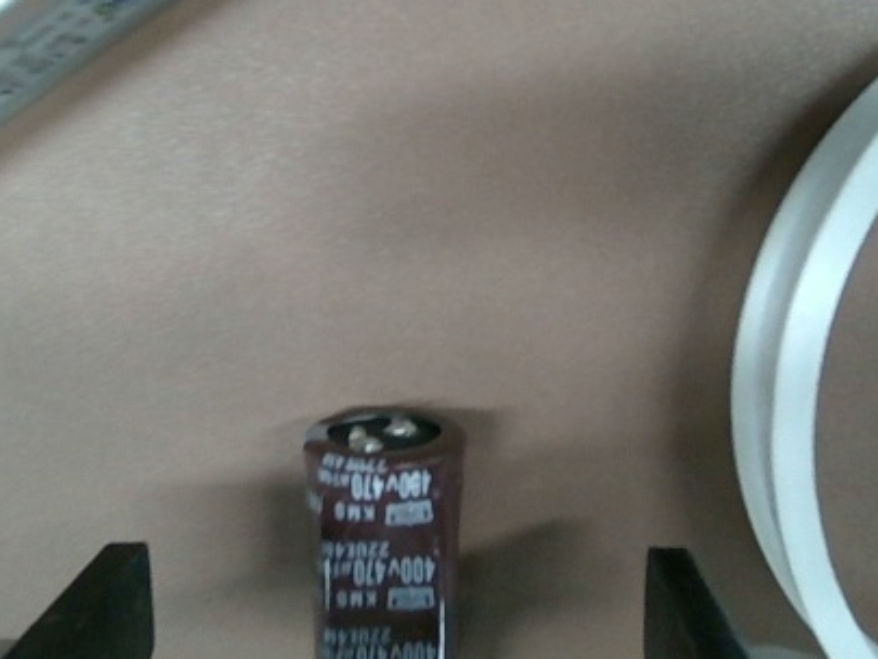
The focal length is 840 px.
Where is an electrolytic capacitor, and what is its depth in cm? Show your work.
Pixel: (382, 592)
Opposite edges: (319, 593), (454, 593)
Span in the image = 454 - 319 = 135 px
True span ≈ 2.4 cm
Depth = focal length * true span / span in the image = 840 * 2.4 / 135 = 14.9 cm
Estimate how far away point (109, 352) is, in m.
0.170
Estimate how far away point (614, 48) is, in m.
0.157
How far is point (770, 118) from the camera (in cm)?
15.7
